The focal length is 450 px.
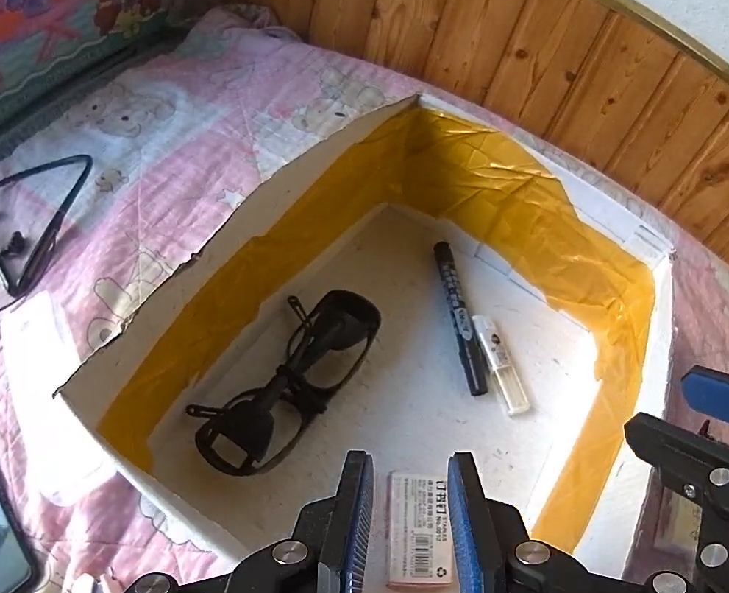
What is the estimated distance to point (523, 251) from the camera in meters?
0.352

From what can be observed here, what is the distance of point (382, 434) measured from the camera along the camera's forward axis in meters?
0.280

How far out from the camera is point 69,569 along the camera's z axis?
18.8 centimetres

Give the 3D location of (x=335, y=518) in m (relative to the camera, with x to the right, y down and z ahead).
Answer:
(-0.007, 0.045, 0.085)

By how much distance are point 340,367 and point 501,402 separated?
0.385ft

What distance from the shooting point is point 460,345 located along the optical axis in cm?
32.0

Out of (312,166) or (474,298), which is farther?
(474,298)

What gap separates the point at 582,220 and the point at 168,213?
0.328 meters

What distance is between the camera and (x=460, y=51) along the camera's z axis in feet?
1.677

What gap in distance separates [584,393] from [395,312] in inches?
6.21

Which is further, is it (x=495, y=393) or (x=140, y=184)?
(x=140, y=184)

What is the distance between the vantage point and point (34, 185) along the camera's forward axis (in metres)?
0.359

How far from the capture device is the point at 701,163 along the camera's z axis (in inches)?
17.29

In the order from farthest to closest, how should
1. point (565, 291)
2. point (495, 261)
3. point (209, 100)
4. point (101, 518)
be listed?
point (209, 100) → point (495, 261) → point (565, 291) → point (101, 518)

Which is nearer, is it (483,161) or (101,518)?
(101,518)

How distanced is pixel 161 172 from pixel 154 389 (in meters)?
0.251

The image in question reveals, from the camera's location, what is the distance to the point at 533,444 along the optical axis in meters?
0.291

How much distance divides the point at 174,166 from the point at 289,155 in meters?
0.112

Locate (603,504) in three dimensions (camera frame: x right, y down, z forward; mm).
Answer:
(114, 98, 179)

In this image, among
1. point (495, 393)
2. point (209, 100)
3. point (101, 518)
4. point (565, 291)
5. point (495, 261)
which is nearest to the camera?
point (101, 518)

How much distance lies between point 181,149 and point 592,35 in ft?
1.519

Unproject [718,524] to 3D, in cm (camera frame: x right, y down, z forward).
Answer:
(8.8, 5.5, 7.7)

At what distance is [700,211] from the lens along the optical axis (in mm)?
479
